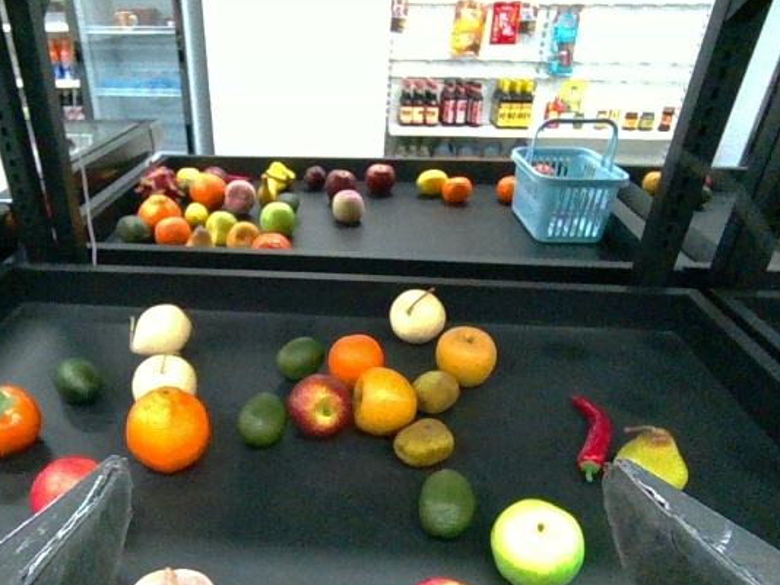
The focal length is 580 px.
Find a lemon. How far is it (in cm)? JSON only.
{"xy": [430, 182], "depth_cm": 164.9}
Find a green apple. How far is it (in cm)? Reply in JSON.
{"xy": [538, 540], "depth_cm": 54.1}
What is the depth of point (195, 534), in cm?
61.9
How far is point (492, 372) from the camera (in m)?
0.878
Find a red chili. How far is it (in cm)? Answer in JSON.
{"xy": [593, 455], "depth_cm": 69.2}
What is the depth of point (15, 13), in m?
0.910
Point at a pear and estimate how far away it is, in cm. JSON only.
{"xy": [655, 451], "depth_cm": 63.4}
